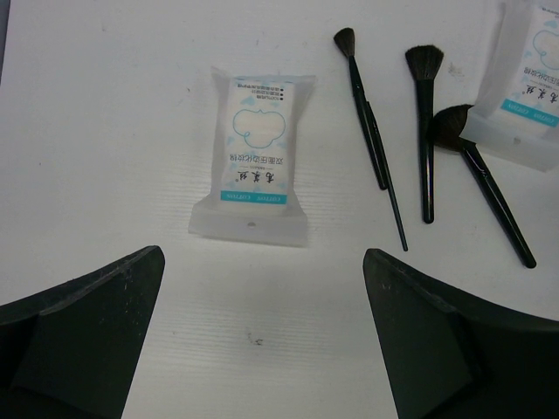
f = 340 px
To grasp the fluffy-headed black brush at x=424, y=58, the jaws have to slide right.
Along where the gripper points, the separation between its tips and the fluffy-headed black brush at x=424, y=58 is 10.7 inches.
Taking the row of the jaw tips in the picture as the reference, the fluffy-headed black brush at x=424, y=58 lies above it.
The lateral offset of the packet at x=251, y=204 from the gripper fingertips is 0.7 inches left.
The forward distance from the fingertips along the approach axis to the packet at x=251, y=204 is 5.0 inches.
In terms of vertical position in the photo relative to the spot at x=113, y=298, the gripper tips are further up.
